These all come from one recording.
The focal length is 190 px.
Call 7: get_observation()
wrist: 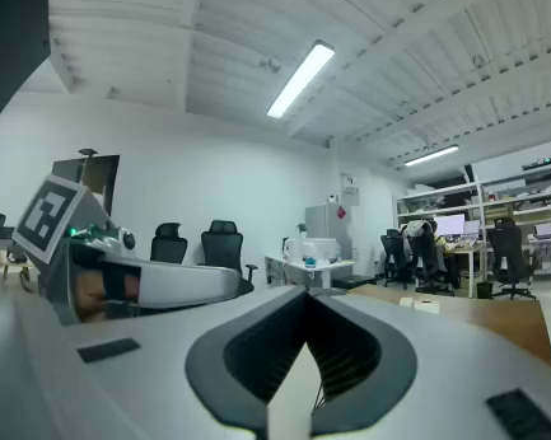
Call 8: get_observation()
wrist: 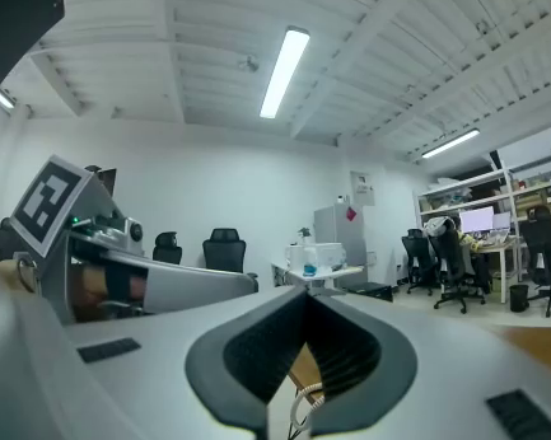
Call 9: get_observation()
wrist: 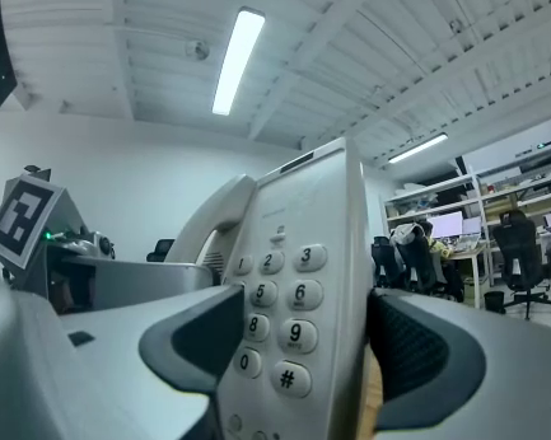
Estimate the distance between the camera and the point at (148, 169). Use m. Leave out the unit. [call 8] 2.41
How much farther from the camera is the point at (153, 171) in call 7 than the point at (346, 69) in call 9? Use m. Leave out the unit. 0.70
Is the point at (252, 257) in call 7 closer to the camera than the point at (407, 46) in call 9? no
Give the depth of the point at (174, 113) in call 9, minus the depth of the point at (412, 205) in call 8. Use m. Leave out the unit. -1.20
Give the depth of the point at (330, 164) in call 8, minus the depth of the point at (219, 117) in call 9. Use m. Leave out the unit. 0.60
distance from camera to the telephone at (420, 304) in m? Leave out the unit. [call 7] 0.59
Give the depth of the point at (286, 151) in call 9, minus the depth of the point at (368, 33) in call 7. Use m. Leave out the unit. 1.86
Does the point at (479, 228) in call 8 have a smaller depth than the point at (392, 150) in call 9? yes
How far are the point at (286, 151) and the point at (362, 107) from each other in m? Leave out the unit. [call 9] 1.38
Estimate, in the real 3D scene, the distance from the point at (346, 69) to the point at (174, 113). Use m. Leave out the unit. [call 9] 2.32
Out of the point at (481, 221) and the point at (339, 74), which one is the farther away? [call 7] point at (481, 221)
